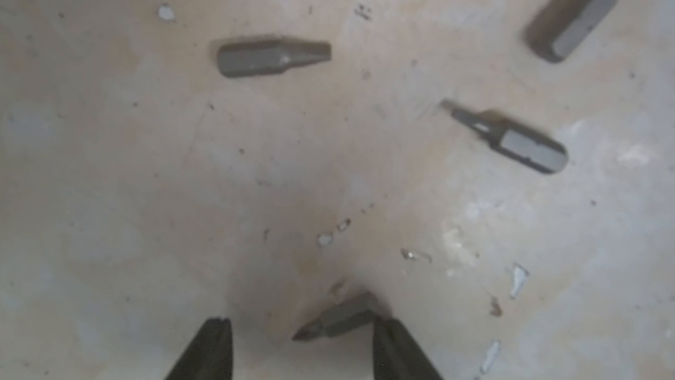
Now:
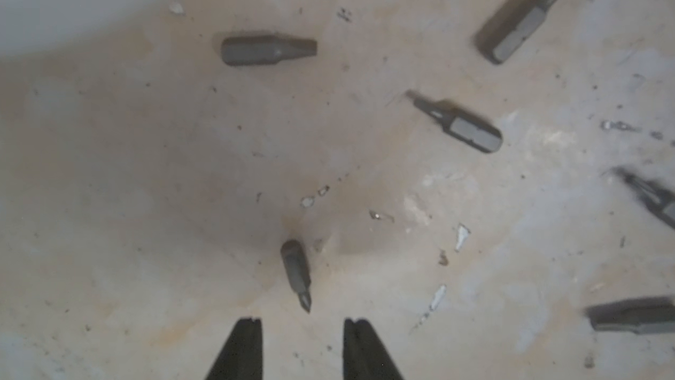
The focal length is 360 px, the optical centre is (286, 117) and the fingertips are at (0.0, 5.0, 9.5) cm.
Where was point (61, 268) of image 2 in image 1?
[40, 322]
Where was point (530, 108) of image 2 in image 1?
[600, 117]
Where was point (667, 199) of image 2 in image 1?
out of view
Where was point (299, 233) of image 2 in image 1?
[315, 278]
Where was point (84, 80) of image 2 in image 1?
[64, 102]
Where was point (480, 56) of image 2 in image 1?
[532, 54]
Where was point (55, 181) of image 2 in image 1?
[33, 219]
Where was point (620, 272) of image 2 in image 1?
out of view
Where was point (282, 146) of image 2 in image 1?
[293, 173]
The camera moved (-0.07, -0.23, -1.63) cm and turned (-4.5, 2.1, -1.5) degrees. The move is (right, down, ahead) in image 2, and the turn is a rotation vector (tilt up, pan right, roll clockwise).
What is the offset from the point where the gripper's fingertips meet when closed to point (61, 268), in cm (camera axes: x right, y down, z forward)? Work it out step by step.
Same point in image 1: (40, 322)
Lens distortion: small
Without the rotation = (40, 322) rotated by (4.5, -2.1, 1.5) degrees = (26, 284)
Shift in x = 26 − 61 = -35 px
Pixels from centre = 26 − 286 = -260 px
Depth = (focal length × move right − pixels from centre × move ahead) ÷ shift = (360 × (-0.07) − (-260) × (-1.63)) ÷ (-35) = (-25.2 − 423.8) ÷ (-35) = -449 ÷ (-35) = 12.8 cm
Right of the camera ≈ -8.1 cm
Down from the camera ≈ 5.0 cm
Offset = (right, down, depth) − fingertips = (-8.1, 5.0, 12.8) − (0.0, 5.0, 9.5) = (-8.1, 0.0, 3.3) cm
Is that point where the fingertips would close? no
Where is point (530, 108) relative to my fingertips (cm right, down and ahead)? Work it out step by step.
Same point in image 1: (600, 117)
Lens distortion: small
Without the rotation = (600, 117) rotated by (4.5, -2.1, 1.5) degrees = (578, 97)
Shift in x = 578 − 530 = 48 px
Pixels from centre = 578 − 286 = 292 px
Depth = (focal length × move right − pixels from centre × move ahead) ÷ shift = (360 × (-0.07) − 292 × (-1.63)) ÷ 48 = (-25.2 − (-475.96)) ÷ 48 = 450.76 ÷ 48 = 9.4 cm
Right of the camera = (x − centre x) × depth ÷ focal length = (530 − 286) × 9.4 ÷ 360 = 6.4 cm
Down from the camera = (y − centre y) × depth ÷ focal length = (108 − 117) × 9.4 ÷ 360 = -0.2 cm
Offset = (right, down, depth) − fingertips = (6.4, -0.2, 9.4) − (0.0, 5.0, 9.5) = (6.4, -5.2, -0.1) cm
Is that point where the fingertips would close? no
